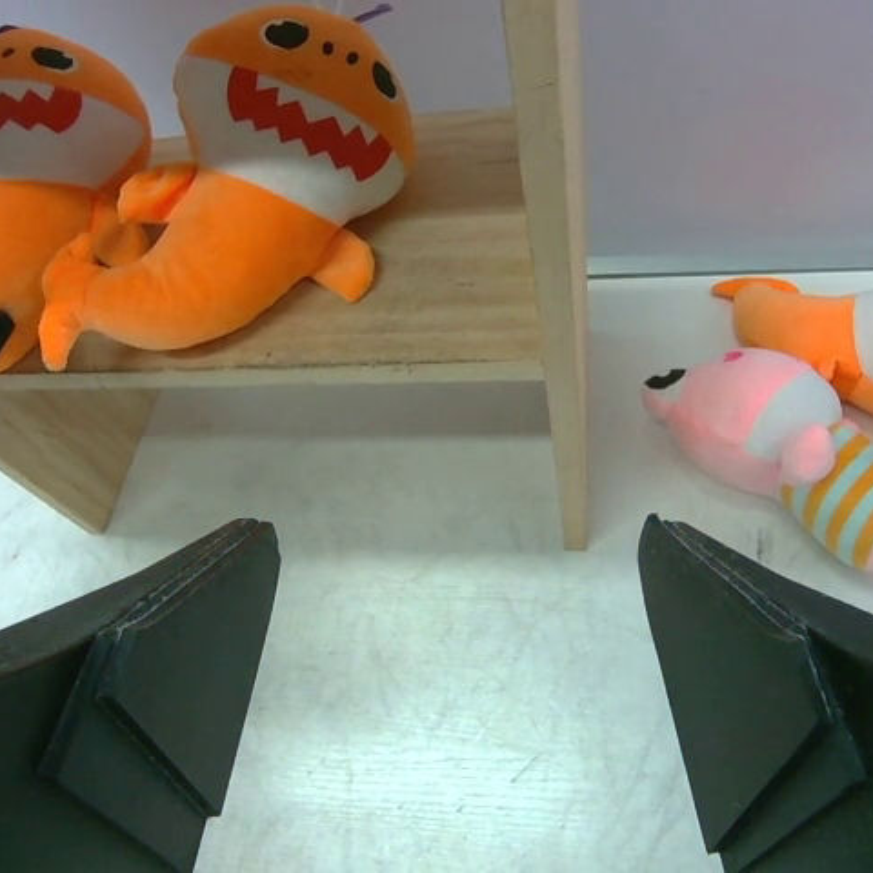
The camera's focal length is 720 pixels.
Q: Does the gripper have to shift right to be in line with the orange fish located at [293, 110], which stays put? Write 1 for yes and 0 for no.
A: 0
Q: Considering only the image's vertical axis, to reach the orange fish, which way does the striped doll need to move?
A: up
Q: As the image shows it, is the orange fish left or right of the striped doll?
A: left
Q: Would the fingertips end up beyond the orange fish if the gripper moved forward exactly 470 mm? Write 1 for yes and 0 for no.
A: 1
